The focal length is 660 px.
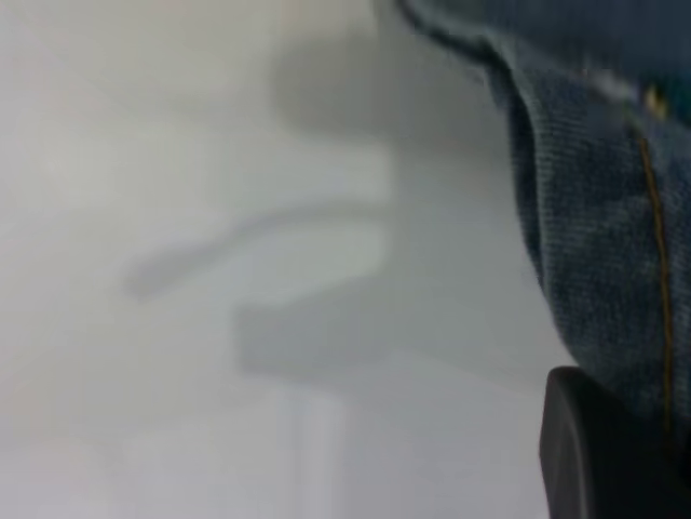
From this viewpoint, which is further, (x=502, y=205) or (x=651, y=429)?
(x=502, y=205)

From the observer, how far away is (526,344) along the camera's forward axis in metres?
0.205

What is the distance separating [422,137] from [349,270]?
4.5 cm

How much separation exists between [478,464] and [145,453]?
0.346 feet

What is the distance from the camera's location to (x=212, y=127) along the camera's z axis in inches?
7.70

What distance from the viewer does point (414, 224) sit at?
20.0 centimetres

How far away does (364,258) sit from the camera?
20.1 cm

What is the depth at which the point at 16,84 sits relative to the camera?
0.194 metres

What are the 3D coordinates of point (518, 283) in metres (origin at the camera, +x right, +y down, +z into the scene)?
(0.051, 0.005, 0.202)

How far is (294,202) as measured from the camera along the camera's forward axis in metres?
0.199

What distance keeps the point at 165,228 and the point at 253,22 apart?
0.066 meters

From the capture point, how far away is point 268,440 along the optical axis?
8.26 inches

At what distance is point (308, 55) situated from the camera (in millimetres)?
192

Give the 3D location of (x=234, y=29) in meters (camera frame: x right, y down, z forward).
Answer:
(-0.034, -0.068, 0.191)

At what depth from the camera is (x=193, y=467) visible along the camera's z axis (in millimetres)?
211

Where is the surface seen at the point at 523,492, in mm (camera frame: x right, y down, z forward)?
(54, 72, 212)

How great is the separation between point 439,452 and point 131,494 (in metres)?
0.099

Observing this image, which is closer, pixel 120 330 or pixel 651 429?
pixel 651 429

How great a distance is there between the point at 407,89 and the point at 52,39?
0.338ft

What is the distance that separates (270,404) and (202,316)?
0.035 meters
